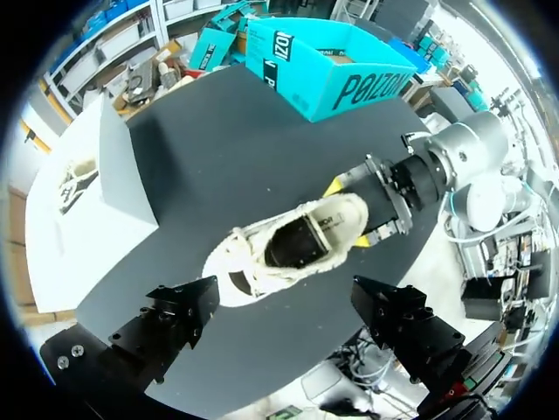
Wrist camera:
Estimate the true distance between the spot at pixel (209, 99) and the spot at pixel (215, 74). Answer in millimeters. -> around 111 millimeters
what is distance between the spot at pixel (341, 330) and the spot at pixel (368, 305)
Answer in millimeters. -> around 246 millimeters
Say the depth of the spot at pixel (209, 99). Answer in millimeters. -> around 332 millimeters
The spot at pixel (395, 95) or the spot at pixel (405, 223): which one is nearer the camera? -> the spot at pixel (405, 223)
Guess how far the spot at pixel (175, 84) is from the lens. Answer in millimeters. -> around 933 millimeters
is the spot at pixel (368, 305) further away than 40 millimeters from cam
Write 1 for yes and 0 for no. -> 1
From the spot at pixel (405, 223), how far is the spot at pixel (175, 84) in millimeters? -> around 1567 millimeters
